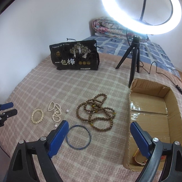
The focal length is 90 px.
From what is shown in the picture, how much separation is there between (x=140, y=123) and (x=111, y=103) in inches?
4.40

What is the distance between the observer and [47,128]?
0.23 m

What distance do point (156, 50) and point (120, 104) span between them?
0.95 meters

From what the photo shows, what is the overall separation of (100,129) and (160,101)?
9.61 inches

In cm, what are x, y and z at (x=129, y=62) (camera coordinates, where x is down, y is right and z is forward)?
(-16.8, 21.6, 43.9)

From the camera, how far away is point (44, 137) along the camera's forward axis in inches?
2.69

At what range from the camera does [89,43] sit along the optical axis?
12.31 inches

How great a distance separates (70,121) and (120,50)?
0.63 metres

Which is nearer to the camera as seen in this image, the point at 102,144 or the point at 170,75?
the point at 102,144

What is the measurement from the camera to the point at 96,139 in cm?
20.0

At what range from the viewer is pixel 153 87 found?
0.802 ft

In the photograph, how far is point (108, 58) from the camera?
0.47m

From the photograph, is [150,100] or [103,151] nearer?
[103,151]

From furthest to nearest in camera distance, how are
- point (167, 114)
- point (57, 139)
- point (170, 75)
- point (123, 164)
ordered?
point (170, 75) > point (167, 114) > point (123, 164) > point (57, 139)

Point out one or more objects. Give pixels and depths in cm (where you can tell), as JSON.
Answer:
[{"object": "bangle", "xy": [90, 136]}, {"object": "tripod", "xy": [134, 56], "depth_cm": 26.7}, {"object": "brown beads", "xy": [96, 111], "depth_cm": 25.4}, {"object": "watch", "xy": [138, 159], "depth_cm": 13.9}, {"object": "cardboard box", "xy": [148, 121], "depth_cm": 20.6}]

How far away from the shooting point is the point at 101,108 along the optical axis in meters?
0.25

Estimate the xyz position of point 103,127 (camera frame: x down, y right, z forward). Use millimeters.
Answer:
(101, 33, 220)

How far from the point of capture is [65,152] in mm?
179
